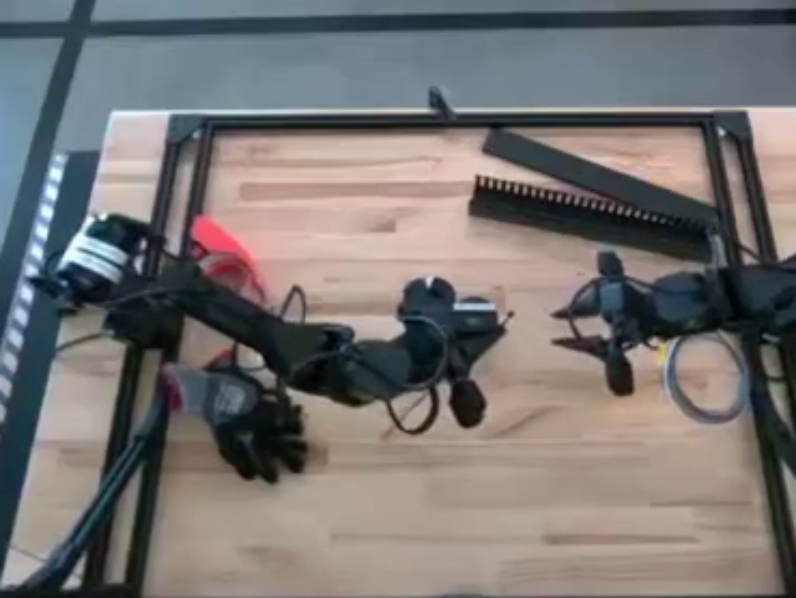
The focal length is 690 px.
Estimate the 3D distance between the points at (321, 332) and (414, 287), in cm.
13.4
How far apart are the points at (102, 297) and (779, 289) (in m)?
0.74
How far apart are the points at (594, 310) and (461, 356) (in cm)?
22.9
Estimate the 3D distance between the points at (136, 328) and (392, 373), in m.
0.39
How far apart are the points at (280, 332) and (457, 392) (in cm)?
20.9
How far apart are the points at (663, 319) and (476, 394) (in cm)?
26.7
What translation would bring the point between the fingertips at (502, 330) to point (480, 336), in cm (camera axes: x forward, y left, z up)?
-0.8, 2.7, -0.7
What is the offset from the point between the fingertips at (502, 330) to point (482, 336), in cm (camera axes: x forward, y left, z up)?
-2.0, 2.6, -0.5
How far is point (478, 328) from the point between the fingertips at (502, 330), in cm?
3.3
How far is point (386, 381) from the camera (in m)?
0.71
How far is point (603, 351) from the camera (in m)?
0.89
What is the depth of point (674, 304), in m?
0.79
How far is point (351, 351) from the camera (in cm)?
71.6
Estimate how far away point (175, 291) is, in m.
0.67
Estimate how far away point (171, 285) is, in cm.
67.1
